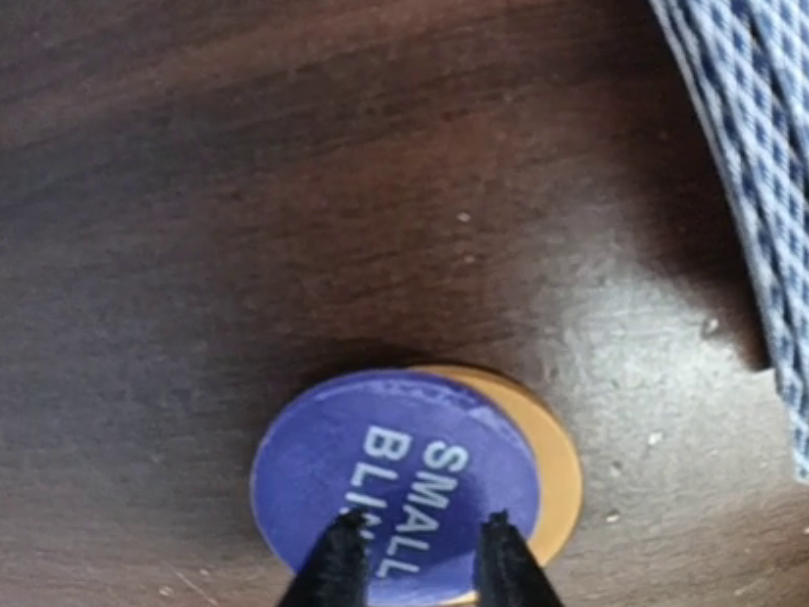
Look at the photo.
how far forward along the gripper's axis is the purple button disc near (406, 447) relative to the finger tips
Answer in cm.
0.8 cm
